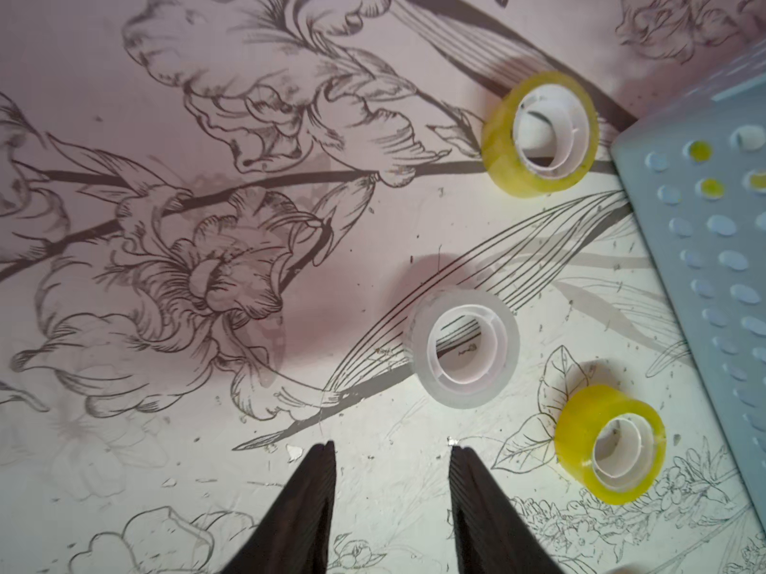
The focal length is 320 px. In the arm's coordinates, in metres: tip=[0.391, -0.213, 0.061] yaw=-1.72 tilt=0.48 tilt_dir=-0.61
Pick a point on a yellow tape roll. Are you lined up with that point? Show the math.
Yellow tape roll: pixel (628, 467)
Going straight down, the gripper lands at: (369, 397)
Gap right in the image ≈ 0.128 m
Gap up in the image ≈ -0.039 m
Image right, in the arm's axes = (cos(yaw), sin(yaw)) = (cos(-1.72), sin(-1.72)) = (-0.149, -0.989)
Image up, in the arm's axes = (-sin(yaw), cos(yaw)) = (0.989, -0.149)
Move = gap right * image right + gap up * image up = 0.128 * (-0.149, -0.989) + (-0.039) * (0.989, -0.149) = (-0.058, -0.121) m
Goal = tip + move = (0.391, -0.213) + (-0.058, -0.121) = (0.333, -0.334) m
Length of the move = sqrt((-0.058)^2 + (-0.121)^2) = 0.134 m
Lined up (within 0.02 m)? 0.134 >= 0.02, so no
